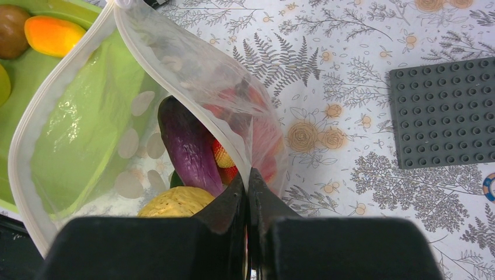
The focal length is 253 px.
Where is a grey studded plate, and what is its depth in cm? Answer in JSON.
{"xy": [446, 110], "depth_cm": 30.7}
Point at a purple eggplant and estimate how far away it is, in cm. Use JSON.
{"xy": [190, 146], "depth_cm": 24.9}
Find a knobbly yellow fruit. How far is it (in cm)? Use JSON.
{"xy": [174, 203], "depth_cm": 18.8}
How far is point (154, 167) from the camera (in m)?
0.35
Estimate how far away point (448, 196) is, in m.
0.31
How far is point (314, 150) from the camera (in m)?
0.34
